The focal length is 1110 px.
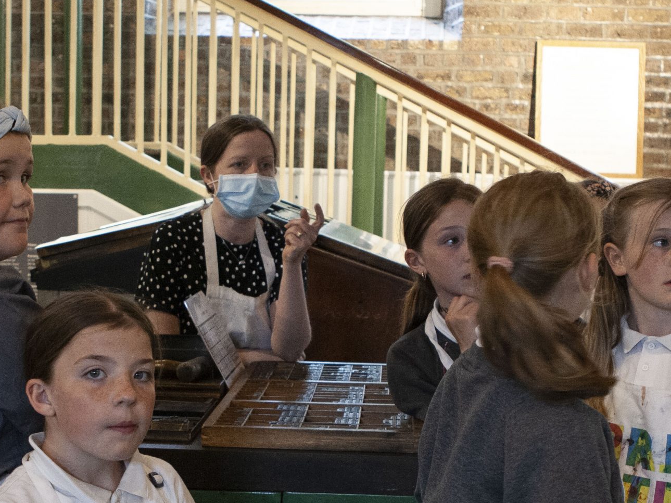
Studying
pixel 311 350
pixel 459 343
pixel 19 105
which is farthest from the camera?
pixel 19 105

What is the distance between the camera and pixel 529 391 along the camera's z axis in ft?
4.35

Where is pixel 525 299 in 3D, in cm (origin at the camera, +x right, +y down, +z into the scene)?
(23, 6, 134)

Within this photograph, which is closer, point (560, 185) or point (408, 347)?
point (560, 185)

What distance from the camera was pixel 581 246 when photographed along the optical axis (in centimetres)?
141

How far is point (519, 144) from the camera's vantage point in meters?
5.71

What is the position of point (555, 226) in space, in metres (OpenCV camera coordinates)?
(0.27, -0.03, 1.39)

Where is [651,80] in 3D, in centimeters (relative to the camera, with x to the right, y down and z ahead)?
(210, -113, 757)

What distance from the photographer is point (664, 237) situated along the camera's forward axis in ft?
5.56

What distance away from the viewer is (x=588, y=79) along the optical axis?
756 centimetres

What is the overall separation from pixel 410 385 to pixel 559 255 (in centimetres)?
61

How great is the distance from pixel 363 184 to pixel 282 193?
438mm

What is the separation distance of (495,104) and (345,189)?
4.71ft

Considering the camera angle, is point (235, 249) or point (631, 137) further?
point (631, 137)

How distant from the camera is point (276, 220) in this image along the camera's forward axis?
363 centimetres

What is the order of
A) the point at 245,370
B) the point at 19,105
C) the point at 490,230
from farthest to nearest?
the point at 19,105, the point at 245,370, the point at 490,230

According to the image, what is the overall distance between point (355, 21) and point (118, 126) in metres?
2.76

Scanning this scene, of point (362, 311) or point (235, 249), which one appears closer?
point (235, 249)

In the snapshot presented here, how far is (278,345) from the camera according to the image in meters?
2.73

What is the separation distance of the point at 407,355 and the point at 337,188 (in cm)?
478

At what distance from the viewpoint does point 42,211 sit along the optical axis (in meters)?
5.32

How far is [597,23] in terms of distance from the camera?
7576 millimetres

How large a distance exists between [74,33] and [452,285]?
3855mm
